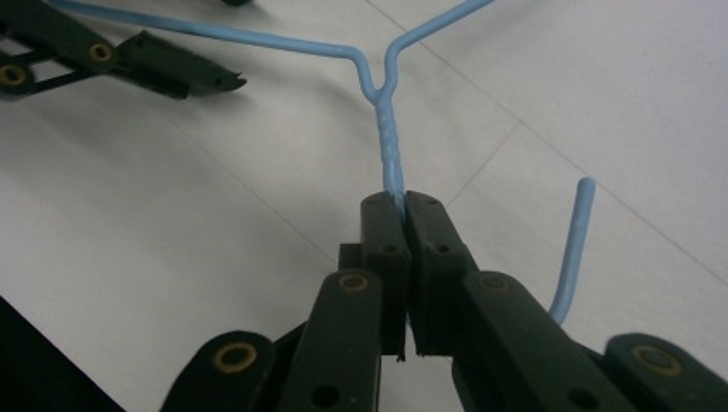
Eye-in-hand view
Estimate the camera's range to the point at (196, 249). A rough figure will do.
16 cm

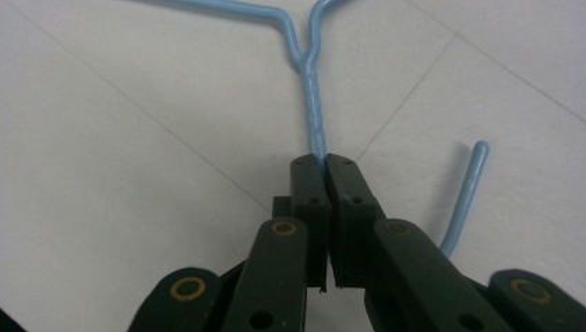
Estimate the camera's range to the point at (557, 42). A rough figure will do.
10 cm

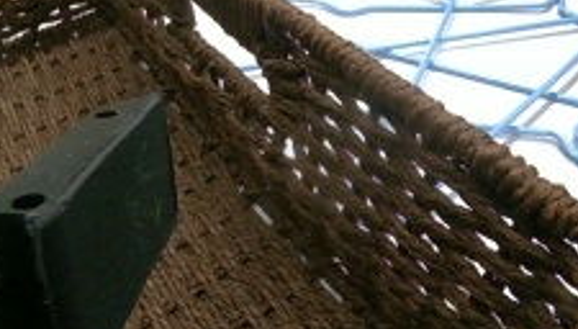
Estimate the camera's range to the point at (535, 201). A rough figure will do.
11 cm

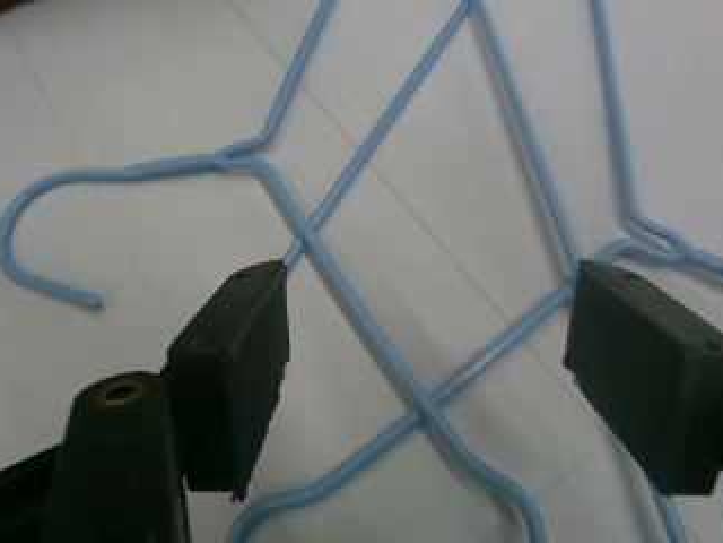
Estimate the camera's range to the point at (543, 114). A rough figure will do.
19 cm

